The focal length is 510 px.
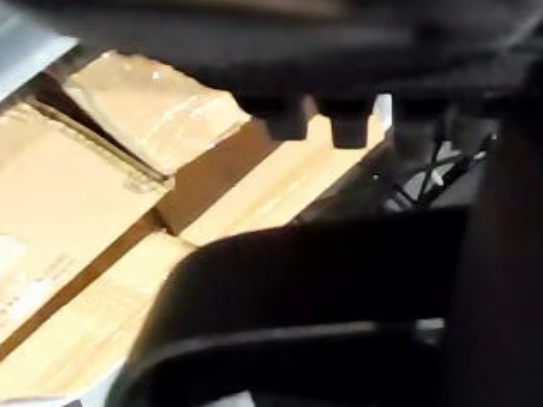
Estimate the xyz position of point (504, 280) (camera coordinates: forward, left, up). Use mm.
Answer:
(54, -26, -9)

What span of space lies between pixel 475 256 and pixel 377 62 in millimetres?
27

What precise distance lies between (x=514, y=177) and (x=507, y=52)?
0.015 meters

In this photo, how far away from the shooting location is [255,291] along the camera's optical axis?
0.086 m

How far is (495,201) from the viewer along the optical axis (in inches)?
2.23

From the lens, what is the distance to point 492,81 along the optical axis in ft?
0.209

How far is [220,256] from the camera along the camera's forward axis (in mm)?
93

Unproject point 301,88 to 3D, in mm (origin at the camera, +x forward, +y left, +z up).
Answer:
(76, -4, 17)

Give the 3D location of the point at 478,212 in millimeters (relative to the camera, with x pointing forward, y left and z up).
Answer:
(60, -26, -1)

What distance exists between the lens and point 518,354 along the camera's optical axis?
52 mm

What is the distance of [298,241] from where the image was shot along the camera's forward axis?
0.292 ft

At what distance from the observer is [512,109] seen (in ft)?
0.187

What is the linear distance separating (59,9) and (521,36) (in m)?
0.051

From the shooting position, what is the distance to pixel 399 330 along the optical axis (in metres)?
0.075

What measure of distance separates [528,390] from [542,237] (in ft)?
0.054

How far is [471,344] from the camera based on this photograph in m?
0.061
